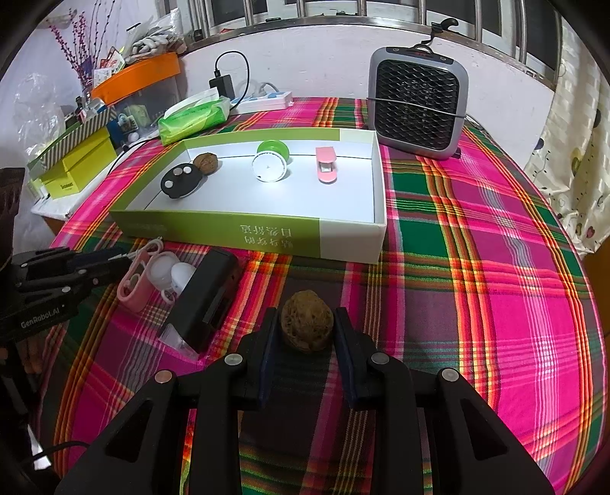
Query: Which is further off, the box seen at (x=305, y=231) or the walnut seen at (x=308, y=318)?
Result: The box
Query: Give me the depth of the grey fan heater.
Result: Approx. 18 centimeters
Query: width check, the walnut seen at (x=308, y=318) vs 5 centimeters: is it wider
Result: No
